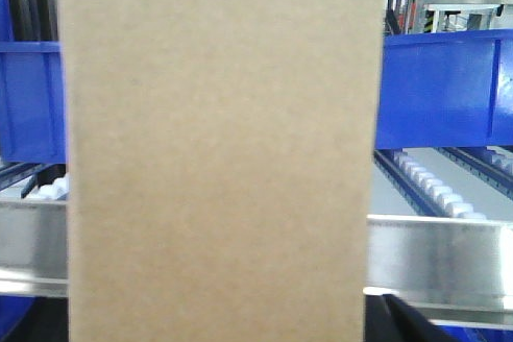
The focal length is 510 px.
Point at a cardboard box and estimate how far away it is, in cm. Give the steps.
Location: (218, 195)
Endpoints: (68, 205), (367, 205)
Size in the image = 367 − 68 = 299 px
Actual size ≈ 4.6 cm
Depth = focal length × actual size / size in the image = 510 × 4.6 / 299 = 7.8 cm
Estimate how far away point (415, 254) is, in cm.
45.7
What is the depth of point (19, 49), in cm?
72.5
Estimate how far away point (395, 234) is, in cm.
45.5
